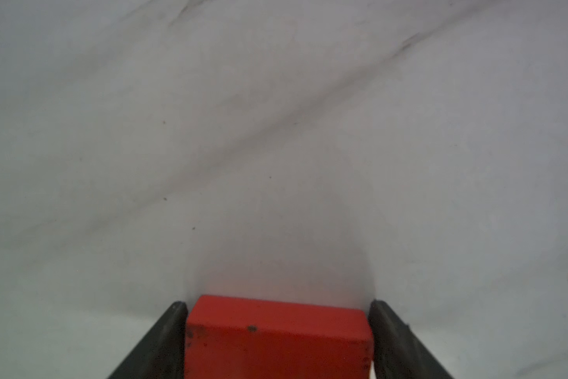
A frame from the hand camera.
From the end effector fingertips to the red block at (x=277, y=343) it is 0.7 inches.
